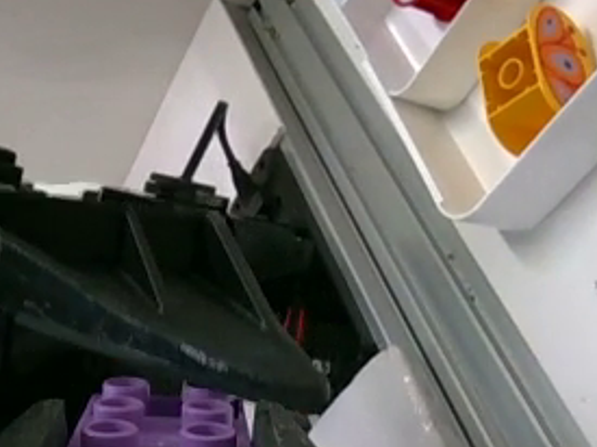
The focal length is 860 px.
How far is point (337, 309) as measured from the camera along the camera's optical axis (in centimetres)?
53.6

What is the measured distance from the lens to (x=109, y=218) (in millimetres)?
212

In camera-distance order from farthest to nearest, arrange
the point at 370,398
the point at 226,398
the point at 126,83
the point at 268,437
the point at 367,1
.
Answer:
the point at 126,83 > the point at 367,1 > the point at 370,398 > the point at 226,398 > the point at 268,437

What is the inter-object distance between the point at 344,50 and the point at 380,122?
8.5cm

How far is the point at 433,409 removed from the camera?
1.492 feet

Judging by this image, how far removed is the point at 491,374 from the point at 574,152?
0.117 m

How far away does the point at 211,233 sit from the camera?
221 millimetres

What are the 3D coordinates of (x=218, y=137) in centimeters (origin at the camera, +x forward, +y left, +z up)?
(69.9, 6.6, 6.8)

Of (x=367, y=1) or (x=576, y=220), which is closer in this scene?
(x=576, y=220)

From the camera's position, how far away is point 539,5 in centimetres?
40.4

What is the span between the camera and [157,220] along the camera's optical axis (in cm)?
21.7

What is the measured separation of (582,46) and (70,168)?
1.832 ft

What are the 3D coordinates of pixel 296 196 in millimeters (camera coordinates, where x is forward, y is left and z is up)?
(594, 3, 18)

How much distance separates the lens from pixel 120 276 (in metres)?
0.203

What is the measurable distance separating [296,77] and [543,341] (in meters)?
0.321

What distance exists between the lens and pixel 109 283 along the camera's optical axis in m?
0.190

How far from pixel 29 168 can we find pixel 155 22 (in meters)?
0.194

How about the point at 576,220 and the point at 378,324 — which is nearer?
the point at 576,220

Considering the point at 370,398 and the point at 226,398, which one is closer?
the point at 226,398

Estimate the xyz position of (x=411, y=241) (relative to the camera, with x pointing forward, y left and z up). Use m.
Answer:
(0.511, -0.064, -0.012)

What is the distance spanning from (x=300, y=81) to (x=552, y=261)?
29.5cm

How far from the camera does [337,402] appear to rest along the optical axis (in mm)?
514

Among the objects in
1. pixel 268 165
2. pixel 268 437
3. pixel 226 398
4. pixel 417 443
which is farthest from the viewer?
pixel 268 165
